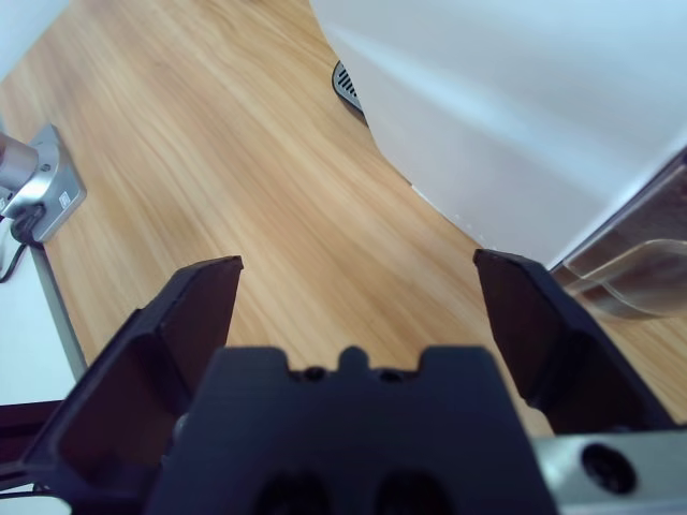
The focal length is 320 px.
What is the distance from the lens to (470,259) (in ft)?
0.827

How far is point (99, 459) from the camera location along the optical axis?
59 millimetres

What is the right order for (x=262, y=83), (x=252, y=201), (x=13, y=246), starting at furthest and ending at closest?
(x=13, y=246) > (x=262, y=83) > (x=252, y=201)

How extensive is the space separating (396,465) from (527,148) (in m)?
0.122

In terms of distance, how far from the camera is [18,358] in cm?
39.2

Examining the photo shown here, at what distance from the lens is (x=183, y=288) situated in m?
0.087

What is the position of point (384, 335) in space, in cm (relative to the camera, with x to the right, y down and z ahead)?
(2.6, 5.1, 25.9)

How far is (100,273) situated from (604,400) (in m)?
0.468

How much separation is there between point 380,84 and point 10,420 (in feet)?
1.002

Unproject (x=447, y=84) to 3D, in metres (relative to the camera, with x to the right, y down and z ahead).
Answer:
(0.039, -0.078, 0.132)

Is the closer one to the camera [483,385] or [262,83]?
[483,385]

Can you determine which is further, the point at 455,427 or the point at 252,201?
the point at 252,201

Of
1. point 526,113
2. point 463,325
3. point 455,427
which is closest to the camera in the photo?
point 455,427

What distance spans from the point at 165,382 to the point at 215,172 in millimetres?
327

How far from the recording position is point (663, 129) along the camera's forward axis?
77 millimetres

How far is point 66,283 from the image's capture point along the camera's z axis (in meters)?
0.390

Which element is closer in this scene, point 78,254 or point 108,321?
point 108,321

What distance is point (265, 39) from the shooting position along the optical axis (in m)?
0.377

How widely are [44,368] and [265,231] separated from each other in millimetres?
329

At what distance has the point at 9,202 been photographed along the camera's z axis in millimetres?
410

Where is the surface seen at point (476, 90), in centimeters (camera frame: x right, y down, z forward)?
(4.7, -7.0, 12.1)

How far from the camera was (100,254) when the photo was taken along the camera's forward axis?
0.381m

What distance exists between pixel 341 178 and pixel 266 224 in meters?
0.087
